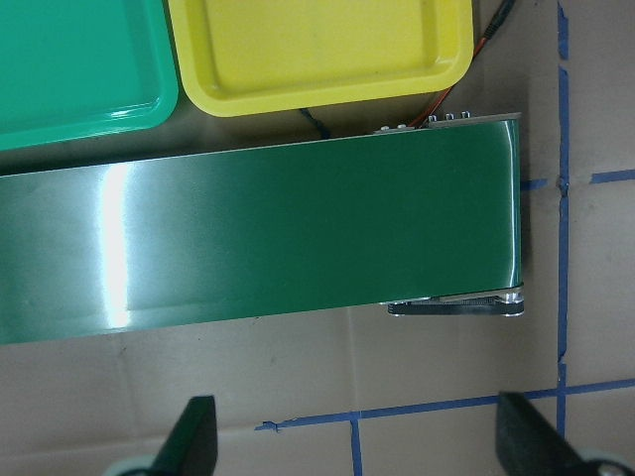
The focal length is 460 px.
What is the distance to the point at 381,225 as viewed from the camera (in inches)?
15.82

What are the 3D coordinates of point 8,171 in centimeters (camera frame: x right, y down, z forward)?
(-31.1, -6.3, 45.0)

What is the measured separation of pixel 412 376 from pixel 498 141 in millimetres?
275

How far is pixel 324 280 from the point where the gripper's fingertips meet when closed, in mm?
252

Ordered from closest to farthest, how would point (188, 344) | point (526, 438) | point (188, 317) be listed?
1. point (526, 438)
2. point (188, 317)
3. point (188, 344)

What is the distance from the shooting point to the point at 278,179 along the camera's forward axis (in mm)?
390

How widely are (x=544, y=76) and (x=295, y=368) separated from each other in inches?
15.64

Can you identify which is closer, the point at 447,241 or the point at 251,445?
the point at 447,241

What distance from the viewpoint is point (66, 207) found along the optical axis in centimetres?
38.9

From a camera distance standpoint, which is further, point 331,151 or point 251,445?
point 251,445

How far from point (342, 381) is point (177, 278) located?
0.735ft

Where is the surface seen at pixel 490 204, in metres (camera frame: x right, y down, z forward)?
(0.146, -0.026, 0.401)

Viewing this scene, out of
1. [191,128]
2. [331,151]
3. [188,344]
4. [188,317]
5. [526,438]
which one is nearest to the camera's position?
[526,438]

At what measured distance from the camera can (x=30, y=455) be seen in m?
0.518

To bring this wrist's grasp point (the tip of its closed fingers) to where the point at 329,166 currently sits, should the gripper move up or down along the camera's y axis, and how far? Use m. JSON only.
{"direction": "up", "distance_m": 0.119}

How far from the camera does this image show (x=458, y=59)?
416 mm

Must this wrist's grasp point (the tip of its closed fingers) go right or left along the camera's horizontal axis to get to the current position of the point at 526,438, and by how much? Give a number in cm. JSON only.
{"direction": "right", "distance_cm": 4.4}

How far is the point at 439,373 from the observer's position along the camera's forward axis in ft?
1.692

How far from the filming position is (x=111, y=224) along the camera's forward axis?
1.292 ft

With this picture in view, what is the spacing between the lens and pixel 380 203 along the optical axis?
0.398 meters

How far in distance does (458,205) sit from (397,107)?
122mm

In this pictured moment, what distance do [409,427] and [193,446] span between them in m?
0.461

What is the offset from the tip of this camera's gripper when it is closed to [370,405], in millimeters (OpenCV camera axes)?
(43, 133, 361)

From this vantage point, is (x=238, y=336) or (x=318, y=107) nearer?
(x=318, y=107)

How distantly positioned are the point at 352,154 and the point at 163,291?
20.6 centimetres

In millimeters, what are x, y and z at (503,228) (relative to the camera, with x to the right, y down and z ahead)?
(159, -6, 406)

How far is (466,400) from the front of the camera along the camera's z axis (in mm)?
524
